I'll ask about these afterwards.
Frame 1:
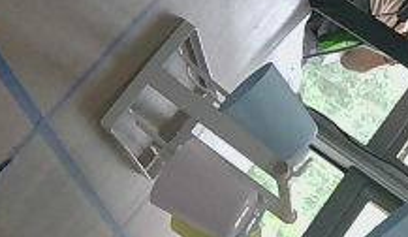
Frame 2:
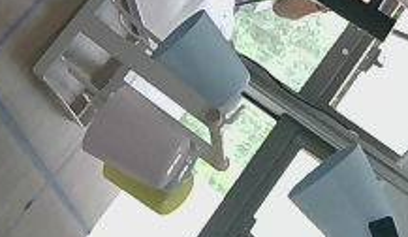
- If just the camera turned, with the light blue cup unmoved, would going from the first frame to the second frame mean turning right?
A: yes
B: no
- A
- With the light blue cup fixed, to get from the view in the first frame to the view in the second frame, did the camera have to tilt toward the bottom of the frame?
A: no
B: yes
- B
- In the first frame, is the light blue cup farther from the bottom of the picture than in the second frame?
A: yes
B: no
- B
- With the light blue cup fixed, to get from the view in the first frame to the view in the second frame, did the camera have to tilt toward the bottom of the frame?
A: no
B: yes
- B
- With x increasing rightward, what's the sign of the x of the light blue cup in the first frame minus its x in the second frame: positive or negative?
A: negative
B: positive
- B
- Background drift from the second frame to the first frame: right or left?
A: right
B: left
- A
